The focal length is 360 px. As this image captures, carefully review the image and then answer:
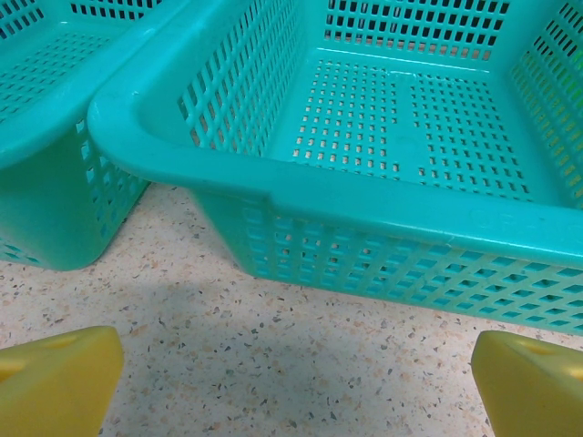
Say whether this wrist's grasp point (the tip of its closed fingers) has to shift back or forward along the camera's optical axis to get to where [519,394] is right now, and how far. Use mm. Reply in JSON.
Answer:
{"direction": "back", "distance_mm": 17}

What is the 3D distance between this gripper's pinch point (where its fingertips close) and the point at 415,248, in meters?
0.051

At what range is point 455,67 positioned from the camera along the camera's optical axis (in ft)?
1.169

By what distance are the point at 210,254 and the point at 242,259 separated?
3.9 centimetres

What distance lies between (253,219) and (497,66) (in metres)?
0.344

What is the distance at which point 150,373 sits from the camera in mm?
155

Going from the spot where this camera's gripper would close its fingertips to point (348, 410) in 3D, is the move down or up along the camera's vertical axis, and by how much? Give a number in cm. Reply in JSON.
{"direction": "down", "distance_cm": 4.8}

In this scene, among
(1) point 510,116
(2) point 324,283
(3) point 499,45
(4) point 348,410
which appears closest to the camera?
(4) point 348,410

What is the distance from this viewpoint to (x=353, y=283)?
0.164m

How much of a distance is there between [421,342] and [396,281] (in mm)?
44

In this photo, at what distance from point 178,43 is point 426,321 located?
0.171m

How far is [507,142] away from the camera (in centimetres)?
28.4

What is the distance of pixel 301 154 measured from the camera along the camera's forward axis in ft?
0.855

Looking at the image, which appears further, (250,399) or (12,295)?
(12,295)

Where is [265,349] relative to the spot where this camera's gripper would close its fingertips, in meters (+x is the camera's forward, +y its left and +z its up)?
(0.072, 0.013, -0.027)

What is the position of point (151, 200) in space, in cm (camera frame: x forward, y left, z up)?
(22.4, 8.9, 1.1)

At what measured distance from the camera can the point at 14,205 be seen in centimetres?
11.6

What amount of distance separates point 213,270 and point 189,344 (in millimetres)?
41

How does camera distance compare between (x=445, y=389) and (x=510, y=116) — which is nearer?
(x=445, y=389)

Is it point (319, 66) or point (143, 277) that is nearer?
point (143, 277)

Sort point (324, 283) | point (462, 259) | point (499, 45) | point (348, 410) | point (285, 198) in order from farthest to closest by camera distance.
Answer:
1. point (499, 45)
2. point (324, 283)
3. point (348, 410)
4. point (462, 259)
5. point (285, 198)

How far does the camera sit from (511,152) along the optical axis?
27.6 cm

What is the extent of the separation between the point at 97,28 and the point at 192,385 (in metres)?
0.390

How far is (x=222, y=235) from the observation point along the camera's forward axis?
143 mm

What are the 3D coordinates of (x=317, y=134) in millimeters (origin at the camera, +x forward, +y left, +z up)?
(277, -20, 65)

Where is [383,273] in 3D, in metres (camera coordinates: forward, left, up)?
(0.143, -0.037, -0.022)

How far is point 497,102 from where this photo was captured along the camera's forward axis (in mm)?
323
